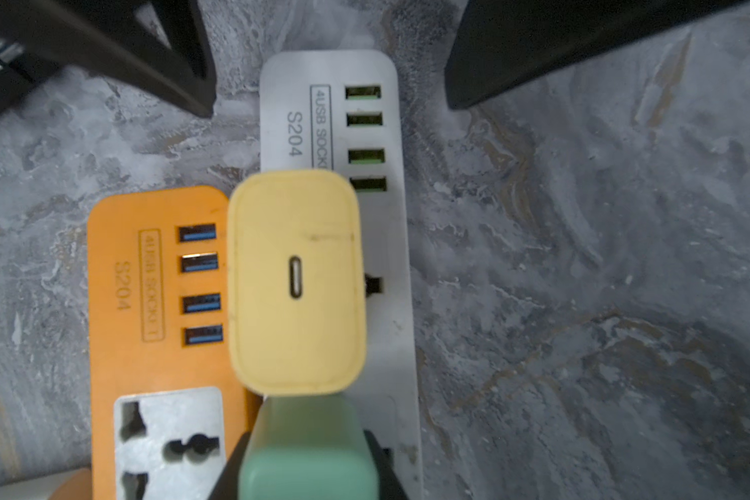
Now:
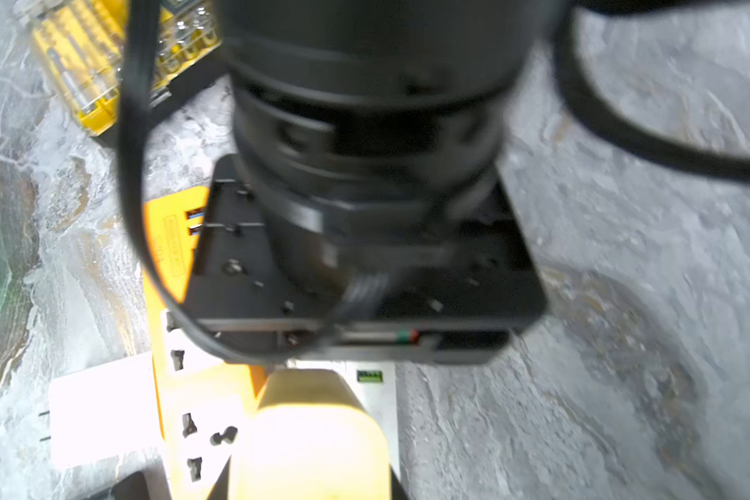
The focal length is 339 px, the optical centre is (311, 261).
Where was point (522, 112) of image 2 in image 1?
[607, 82]
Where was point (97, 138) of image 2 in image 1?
out of view
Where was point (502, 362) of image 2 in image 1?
[574, 462]
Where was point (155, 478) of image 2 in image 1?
out of view
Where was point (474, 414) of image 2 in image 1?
out of view
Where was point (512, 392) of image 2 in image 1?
out of view
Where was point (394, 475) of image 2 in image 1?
moved
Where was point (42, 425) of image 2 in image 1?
out of view
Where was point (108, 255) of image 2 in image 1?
out of view
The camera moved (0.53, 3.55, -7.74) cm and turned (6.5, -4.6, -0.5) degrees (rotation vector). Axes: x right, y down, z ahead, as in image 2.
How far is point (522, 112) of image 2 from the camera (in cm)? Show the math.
Match in image 1: (607, 82)
Lens distortion: small, but non-square pixels can throw off triangulation
Depth by eye ~ 22.6 cm
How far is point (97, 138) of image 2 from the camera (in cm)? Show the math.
Match in image 1: out of view, so can't triangulate
Depth by eye ~ 21.8 cm
